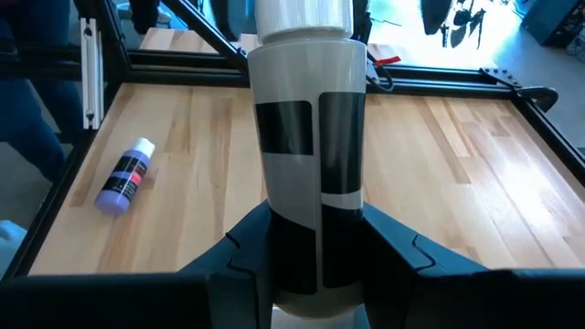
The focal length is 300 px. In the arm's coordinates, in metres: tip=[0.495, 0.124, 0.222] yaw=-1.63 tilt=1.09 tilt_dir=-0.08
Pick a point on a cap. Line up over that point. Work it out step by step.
Cap: at (283, 15)
Where the gripper would land: (320, 212)
Error right in the picture ≈ -0.015 m
Error up in the picture ≈ 0.016 m
Picture right, in the arm's axes = (cos(yaw), sin(yaw)) = (cos(-1.63), sin(-1.63)) = (-0.059, -0.998)
Picture up, in the arm's axes = (-sin(yaw), cos(yaw)) = (0.998, -0.059)
Move = error right · picture right + error up · picture up = -0.015 · (-0.059, -0.998) + 0.016 · (0.998, -0.059) = (0.017, 0.014) m
New position = tip + move = (0.495, 0.124) + (0.017, 0.014) = (0.512, 0.138) m
Length of the move = √(0.017² + 0.014²) = 0.022 m
Lined up already (within 0.02 m)? 0.022 ≥ 0.02, so no
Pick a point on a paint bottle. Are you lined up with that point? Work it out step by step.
Paint bottle: at (112, 201)
Where the gripper would land: (320, 212)
Error right in the picture ≈ -0.197 m
Error up in the picture ≈ 0.124 m
Picture right, in the arm's axes = (cos(yaw), sin(yaw)) = (cos(-1.63), sin(-1.63)) = (-0.059, -0.998)
Picture up, in the arm's axes = (-sin(yaw), cos(yaw)) = (0.998, -0.059)
Move = error right · picture right + error up · picture up = -0.197 · (-0.059, -0.998) + 0.124 · (0.998, -0.059) = (0.135, 0.189) m
New position = tip + move = (0.495, 0.124) + (0.135, 0.189) = (0.630, 0.313) m
Length of the move = √(0.135² + 0.189²) = 0.232 m
Lined up (within 0.02 m)? 0.232 ≥ 0.02, so no
